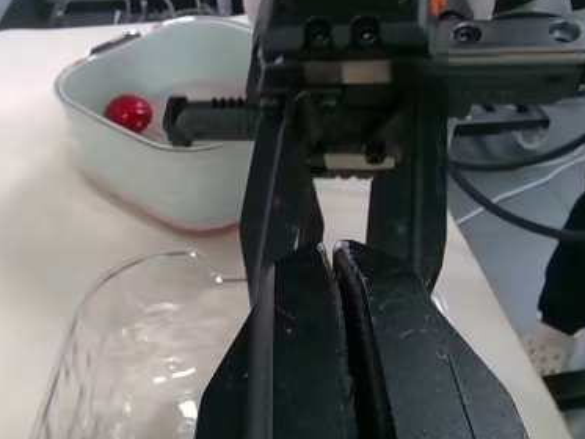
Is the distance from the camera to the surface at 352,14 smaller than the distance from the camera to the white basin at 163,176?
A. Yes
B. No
A
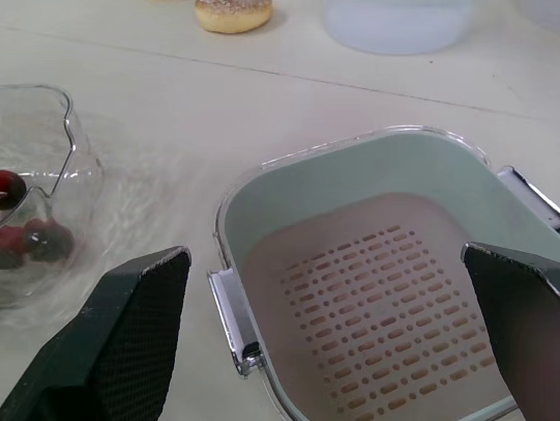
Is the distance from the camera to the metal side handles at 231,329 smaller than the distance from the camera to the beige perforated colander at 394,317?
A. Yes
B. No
A
